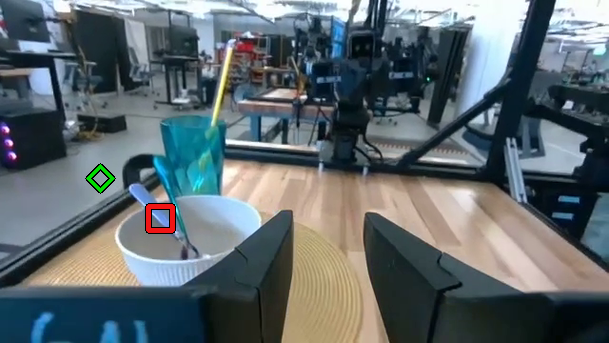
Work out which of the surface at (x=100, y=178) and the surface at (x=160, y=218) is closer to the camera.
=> The surface at (x=160, y=218)
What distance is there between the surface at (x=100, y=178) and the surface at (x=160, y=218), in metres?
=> 2.92 m
